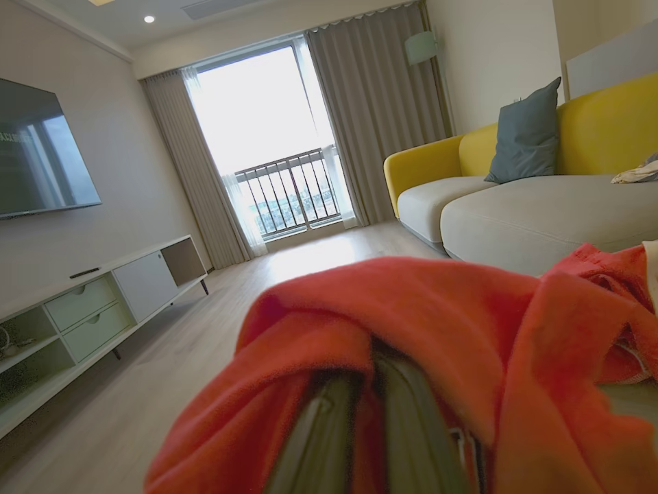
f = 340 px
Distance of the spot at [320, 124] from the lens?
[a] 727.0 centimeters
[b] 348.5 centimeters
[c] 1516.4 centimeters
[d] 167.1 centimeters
[b]
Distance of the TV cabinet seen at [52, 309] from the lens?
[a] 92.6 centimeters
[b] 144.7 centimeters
[b]
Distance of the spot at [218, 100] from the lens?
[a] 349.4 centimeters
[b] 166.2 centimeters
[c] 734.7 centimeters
[a]
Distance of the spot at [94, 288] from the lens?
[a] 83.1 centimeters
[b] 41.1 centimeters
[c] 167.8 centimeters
[c]
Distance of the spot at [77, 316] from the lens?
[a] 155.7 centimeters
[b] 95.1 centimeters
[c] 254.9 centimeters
[a]
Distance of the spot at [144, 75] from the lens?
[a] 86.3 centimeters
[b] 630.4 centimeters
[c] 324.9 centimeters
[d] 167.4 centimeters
[c]
